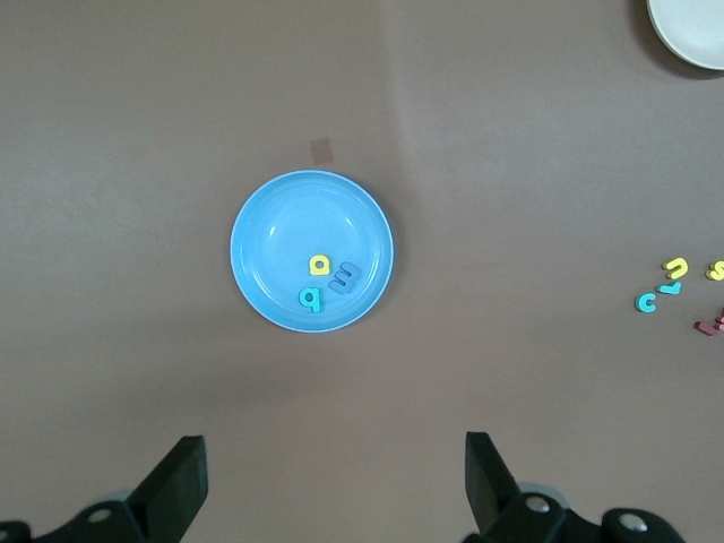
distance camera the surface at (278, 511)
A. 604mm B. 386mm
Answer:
A.
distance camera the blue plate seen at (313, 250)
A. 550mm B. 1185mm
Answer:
A.
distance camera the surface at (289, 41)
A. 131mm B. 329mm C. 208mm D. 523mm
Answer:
D.
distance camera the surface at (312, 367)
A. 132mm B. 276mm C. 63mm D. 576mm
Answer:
D.
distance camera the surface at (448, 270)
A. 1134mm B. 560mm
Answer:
B.
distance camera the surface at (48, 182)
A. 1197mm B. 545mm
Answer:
B.
